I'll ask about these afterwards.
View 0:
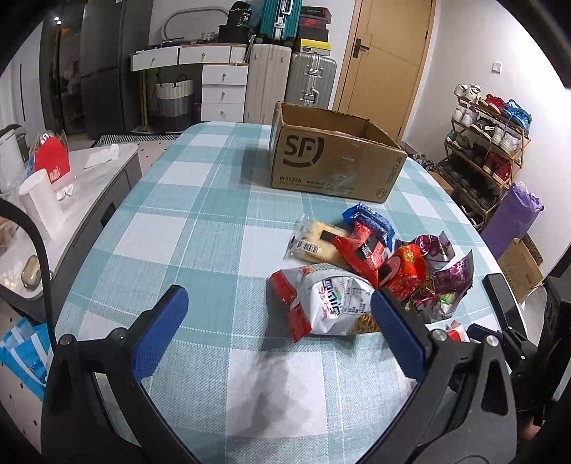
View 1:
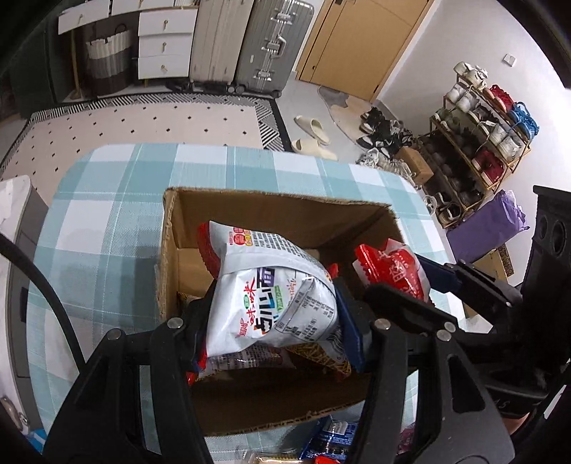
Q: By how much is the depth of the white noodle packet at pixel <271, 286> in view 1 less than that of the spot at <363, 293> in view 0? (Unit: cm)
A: 6.6cm
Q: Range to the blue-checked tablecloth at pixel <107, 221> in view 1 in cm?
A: 20.2cm
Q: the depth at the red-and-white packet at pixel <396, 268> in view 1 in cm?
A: 13.4cm
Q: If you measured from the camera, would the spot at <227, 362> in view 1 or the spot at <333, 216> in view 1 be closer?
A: the spot at <227, 362> in view 1
